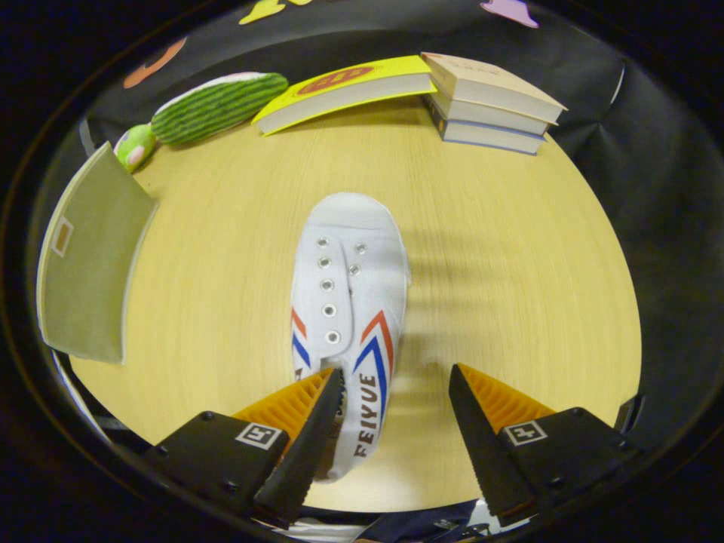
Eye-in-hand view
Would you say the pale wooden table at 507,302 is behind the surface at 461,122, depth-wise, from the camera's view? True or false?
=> false
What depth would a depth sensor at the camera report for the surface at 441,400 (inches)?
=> 6.0 in
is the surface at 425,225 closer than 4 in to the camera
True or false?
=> false
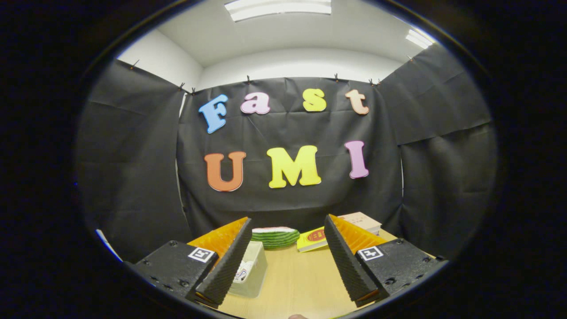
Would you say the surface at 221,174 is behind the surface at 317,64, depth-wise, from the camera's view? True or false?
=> false
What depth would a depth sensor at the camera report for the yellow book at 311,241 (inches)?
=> 24.0 in
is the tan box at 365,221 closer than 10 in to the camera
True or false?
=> false
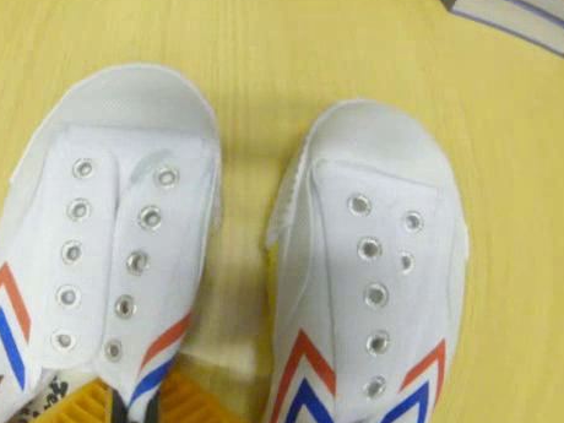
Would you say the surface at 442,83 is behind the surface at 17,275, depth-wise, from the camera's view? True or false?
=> true
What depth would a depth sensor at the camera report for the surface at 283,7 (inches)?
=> 8.9 in
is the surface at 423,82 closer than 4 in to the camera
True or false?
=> false
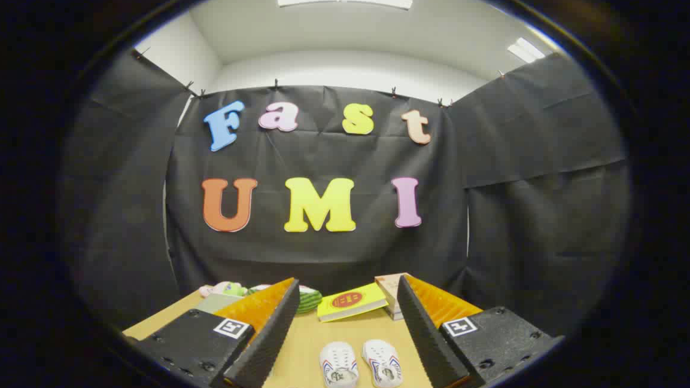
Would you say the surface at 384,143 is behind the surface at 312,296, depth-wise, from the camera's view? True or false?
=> true
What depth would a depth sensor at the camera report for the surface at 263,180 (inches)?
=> 34.8 in
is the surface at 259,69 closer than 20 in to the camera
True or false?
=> false
